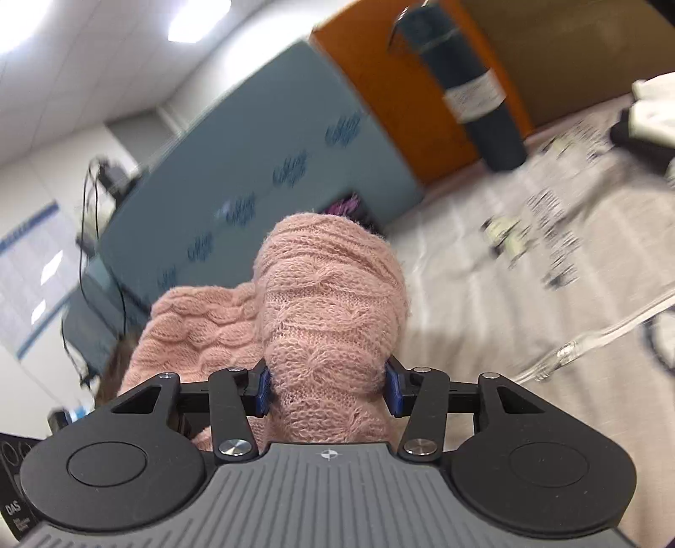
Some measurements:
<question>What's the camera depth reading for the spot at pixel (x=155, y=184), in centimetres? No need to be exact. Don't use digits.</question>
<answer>thirty-nine centimetres</answer>
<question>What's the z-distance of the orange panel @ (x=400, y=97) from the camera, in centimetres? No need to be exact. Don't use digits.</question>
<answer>thirty-six centimetres</answer>
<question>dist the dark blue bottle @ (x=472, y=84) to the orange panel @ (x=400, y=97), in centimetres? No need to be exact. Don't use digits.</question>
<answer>eleven centimetres</answer>
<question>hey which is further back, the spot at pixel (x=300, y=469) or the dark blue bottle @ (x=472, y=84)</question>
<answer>the dark blue bottle @ (x=472, y=84)</answer>
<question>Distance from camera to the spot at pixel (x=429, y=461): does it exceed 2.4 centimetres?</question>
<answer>yes</answer>
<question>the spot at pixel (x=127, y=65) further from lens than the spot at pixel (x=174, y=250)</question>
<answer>yes</answer>
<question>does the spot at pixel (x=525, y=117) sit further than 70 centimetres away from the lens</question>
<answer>no</answer>
